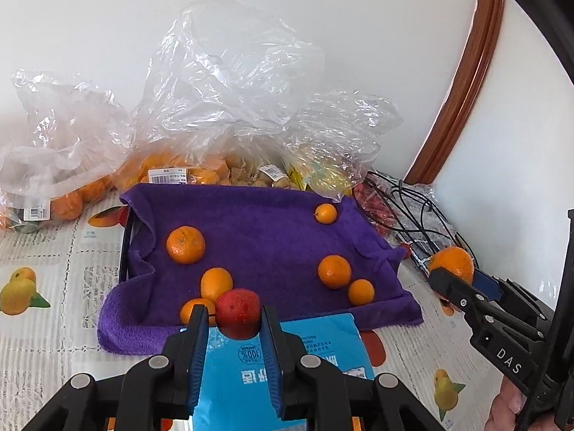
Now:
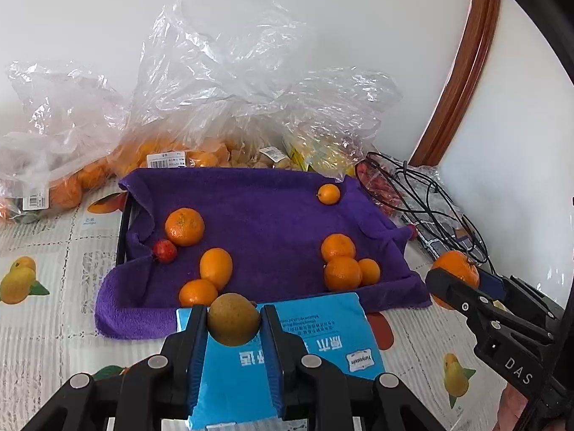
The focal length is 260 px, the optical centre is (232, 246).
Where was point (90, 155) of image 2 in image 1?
[94, 170]
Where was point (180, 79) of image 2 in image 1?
[187, 99]
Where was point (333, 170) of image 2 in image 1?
[331, 191]
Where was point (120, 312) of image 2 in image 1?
[123, 329]
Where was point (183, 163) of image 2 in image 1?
[184, 180]
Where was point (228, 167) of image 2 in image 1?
[228, 185]
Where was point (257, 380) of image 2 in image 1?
[257, 395]
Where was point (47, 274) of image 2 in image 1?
[47, 287]
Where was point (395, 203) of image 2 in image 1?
[390, 222]
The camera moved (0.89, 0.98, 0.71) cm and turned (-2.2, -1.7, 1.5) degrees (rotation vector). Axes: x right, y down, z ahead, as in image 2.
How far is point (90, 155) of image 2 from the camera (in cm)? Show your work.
Same point in image 1: (94, 170)
Lens distortion: too large to triangulate
Estimated depth: about 20.9 cm
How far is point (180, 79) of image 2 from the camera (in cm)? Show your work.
Same point in image 1: (187, 99)
Lens distortion: too large to triangulate
Estimated depth: about 17.9 cm
